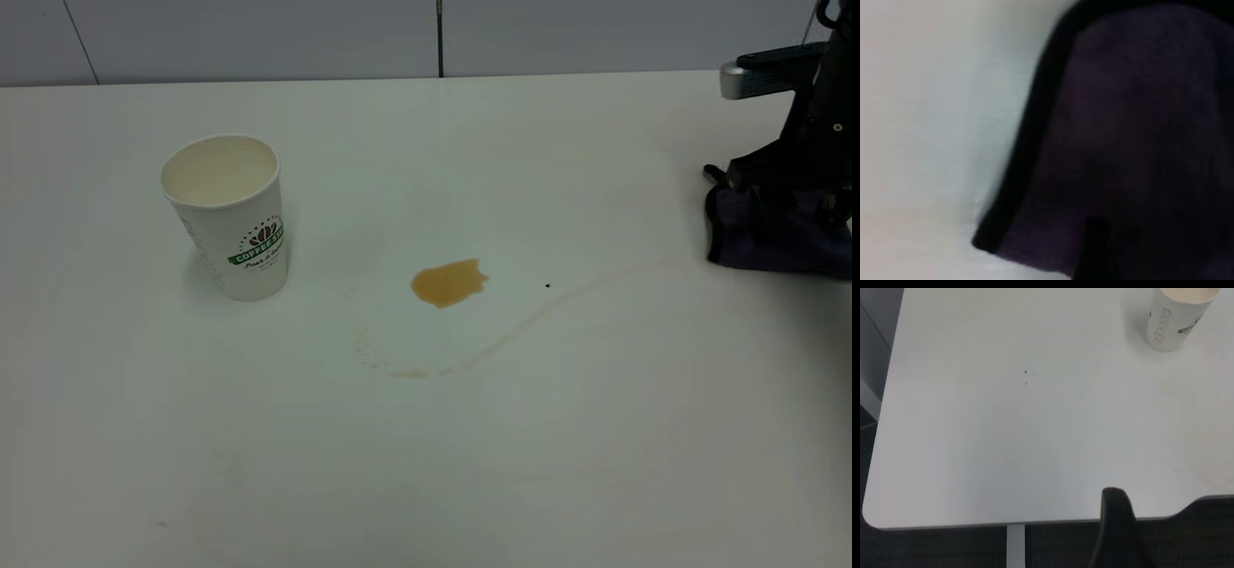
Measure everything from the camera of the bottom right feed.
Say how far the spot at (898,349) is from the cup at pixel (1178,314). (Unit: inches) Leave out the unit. 17.3
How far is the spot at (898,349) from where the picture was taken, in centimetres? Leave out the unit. 59.7
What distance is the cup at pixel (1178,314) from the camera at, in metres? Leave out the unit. 0.483
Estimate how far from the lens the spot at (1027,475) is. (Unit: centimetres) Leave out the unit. 49.7
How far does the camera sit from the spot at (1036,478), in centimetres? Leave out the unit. 49.5
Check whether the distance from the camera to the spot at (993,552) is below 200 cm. Yes.
